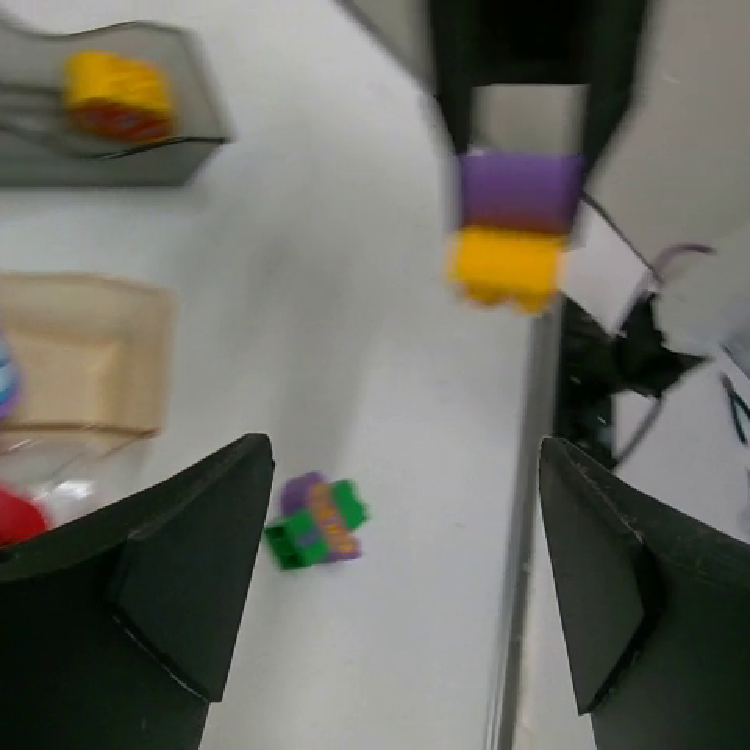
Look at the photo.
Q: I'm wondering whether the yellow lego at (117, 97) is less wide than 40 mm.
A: No.
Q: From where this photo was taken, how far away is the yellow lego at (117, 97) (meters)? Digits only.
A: 0.367
